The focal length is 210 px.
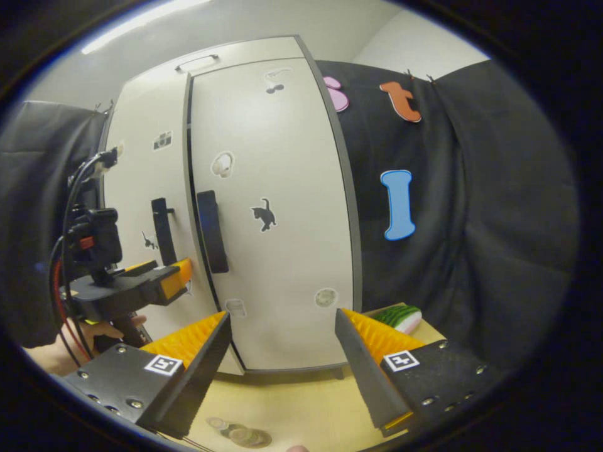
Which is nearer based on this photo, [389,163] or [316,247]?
[316,247]

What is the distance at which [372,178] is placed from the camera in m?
0.693

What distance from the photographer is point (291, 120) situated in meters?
0.302

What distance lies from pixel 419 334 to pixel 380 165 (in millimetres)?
700

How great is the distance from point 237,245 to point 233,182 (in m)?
0.123

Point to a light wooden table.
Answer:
[285, 401]

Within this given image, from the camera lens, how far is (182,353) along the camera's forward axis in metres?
0.071

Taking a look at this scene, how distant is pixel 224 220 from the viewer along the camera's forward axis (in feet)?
1.058

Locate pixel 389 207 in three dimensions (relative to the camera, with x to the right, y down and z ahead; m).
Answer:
(0.335, -0.080, 0.711)

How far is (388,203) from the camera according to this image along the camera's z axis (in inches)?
27.91

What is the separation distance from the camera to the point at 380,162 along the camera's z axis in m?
0.684

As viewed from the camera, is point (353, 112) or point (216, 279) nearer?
point (216, 279)

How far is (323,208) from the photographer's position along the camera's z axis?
1.061 feet

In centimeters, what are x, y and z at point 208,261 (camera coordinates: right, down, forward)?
(-15.1, 6.6, 29.7)

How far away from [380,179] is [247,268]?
0.602 meters

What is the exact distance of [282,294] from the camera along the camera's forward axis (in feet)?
1.121

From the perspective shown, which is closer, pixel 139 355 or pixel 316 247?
pixel 139 355

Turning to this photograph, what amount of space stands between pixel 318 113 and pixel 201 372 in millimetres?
396
